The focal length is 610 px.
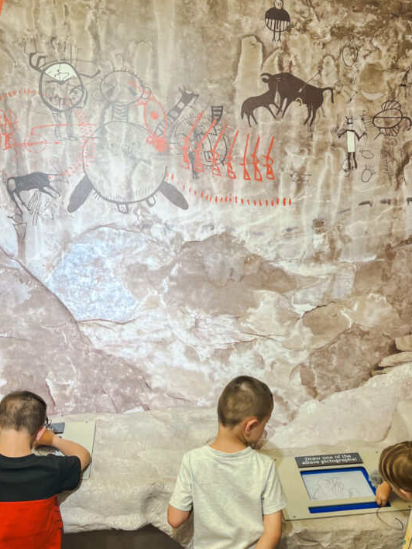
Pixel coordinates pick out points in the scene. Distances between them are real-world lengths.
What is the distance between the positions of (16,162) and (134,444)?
161 centimetres

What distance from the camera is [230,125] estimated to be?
3.50 m

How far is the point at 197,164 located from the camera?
3495 mm

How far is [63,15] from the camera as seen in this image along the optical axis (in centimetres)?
330

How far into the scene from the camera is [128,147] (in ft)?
11.2

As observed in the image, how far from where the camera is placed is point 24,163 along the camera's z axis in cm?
335

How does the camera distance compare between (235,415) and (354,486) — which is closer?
(235,415)

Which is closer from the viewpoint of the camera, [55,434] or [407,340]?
[55,434]

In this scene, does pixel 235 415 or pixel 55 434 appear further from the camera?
pixel 55 434

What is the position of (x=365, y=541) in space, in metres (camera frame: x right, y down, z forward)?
(0.69, 1.16, 2.55)

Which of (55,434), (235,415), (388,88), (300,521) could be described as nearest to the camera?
(235,415)

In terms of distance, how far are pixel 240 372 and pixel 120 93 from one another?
5.59ft

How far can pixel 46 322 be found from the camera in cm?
344

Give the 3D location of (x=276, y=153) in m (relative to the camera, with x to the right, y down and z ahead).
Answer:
(0.41, -0.69, 3.55)

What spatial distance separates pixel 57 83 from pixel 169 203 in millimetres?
851

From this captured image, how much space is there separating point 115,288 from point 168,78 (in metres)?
1.19

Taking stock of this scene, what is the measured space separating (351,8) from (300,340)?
1938 millimetres

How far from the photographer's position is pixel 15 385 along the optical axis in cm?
345

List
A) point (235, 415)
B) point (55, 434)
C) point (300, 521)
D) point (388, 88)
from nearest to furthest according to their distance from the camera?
point (235, 415) < point (300, 521) < point (55, 434) < point (388, 88)

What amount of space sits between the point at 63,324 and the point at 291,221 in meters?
1.43

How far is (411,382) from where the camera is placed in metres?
3.76

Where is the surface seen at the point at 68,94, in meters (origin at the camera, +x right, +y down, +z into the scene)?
(-0.73, -0.95, 3.35)

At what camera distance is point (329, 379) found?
368 centimetres
